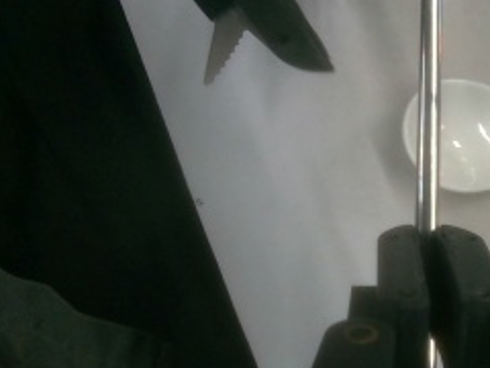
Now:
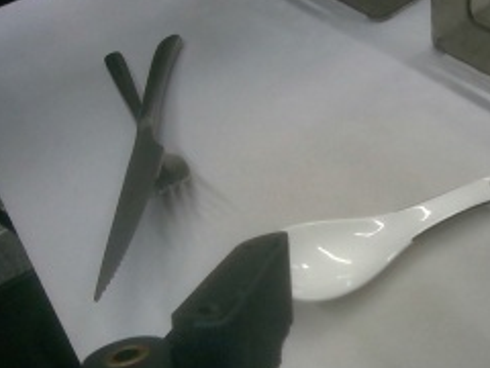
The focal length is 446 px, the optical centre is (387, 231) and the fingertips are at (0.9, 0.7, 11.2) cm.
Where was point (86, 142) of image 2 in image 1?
out of view
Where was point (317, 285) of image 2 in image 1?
[448, 164]
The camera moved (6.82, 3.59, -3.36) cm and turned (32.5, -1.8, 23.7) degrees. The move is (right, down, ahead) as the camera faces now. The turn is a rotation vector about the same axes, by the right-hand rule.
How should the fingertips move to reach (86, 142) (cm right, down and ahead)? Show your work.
In image 1: out of view, so can't triangulate
Depth ≈ 27.8 cm
Right of the camera ≈ -19.0 cm
Down from the camera ≈ -5.6 cm
Offset = (right, down, depth) - fingertips = (-19.0, -5.6, 27.8) - (0.9, 0.7, 11.2) = (-19.9, -6.3, 16.6) cm
Would closing now pinch that exact spot? no
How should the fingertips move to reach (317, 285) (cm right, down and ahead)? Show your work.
In image 1: (448, 164)
Lens distortion: small
With the camera's turn undone = (448, 164) rotated by (-32.5, 1.8, -23.7) degrees = (488, 397)
Disparity in x = 488 - 317 = 171 px
Pixels from centre = 488 - 387 = 101 px
Depth = (focal length × move right - pixels from centre × move ahead) / disparity = (446 × 6.82 - 101 × (-3.36)) / 171 = (3041.72 - (-339.36)) / 171 = 3381.08 / 171 = 19.8 cm
Right of the camera = (x - centre x) × depth / focal length = (317 - 387) × 19.8 / 446 = -3.1 cm
Down from the camera = (y - centre y) × depth / focal length = (285 - 231) × 19.8 / 446 = 2.4 cm
Offset = (right, down, depth) - fingertips = (-3.1, 2.4, 19.8) - (0.9, 0.7, 11.2) = (-4.0, 1.7, 8.6) cm
Would closing now pinch that exact spot? no
